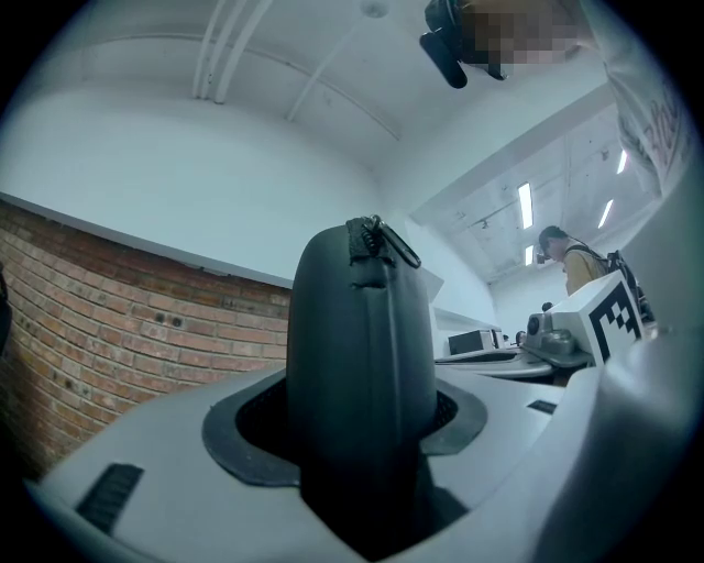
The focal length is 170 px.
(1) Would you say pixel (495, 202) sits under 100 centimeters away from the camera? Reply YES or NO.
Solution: NO
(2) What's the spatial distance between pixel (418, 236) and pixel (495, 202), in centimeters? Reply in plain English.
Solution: The Euclidean distance from pixel (418, 236) to pixel (495, 202) measures 146.0 centimeters.
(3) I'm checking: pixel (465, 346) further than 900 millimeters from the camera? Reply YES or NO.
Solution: YES
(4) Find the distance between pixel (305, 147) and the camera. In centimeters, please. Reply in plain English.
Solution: From the lens, pixel (305, 147) is about 119.7 centimeters away.
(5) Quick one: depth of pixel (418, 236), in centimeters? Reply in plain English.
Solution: The distance between the lens and pixel (418, 236) is 127.0 centimeters.
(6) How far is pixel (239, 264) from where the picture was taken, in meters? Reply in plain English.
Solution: In camera coordinates, pixel (239, 264) has a depth of 0.572 meters.
